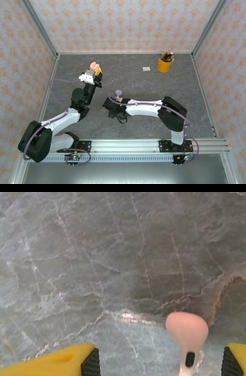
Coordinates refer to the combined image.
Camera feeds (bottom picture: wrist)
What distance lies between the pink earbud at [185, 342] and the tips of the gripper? Roughly 0.013m.
